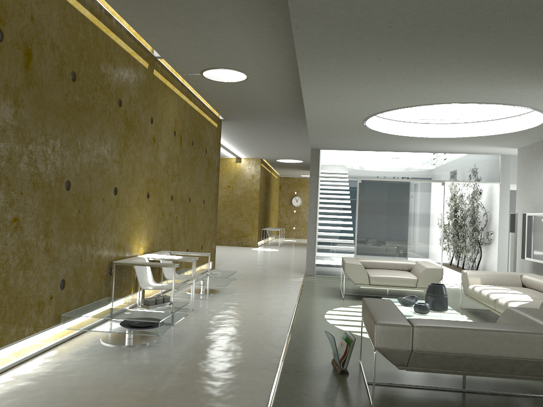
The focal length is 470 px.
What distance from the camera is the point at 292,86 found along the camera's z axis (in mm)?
7413

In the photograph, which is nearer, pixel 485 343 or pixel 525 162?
pixel 485 343

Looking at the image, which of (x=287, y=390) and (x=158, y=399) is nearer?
(x=158, y=399)

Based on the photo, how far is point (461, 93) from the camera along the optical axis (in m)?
5.22

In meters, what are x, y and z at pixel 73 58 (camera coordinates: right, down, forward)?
(-1.81, -1.33, 4.30)

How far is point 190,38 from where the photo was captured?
5567 millimetres

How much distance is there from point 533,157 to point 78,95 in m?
7.39

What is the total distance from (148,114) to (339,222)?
514cm

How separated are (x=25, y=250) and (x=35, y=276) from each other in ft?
0.89

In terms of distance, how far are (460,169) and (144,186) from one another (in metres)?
6.65

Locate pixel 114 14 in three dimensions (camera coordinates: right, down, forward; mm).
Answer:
(-1693, -2048, 5081)

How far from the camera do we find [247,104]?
8827mm

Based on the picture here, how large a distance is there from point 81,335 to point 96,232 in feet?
3.37

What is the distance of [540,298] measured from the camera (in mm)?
5509

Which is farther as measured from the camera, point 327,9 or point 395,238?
point 395,238

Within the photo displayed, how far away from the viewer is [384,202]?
985cm

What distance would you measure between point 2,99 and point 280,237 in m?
15.6

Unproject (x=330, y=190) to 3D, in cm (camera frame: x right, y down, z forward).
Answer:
(126, -28, 1002)

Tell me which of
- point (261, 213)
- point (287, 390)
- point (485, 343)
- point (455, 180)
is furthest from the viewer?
point (261, 213)

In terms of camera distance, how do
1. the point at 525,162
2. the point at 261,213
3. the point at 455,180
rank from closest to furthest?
the point at 525,162 → the point at 455,180 → the point at 261,213

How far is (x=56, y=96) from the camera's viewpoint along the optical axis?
13.3 ft

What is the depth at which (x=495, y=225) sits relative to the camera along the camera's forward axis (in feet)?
32.2

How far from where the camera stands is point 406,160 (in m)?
9.87
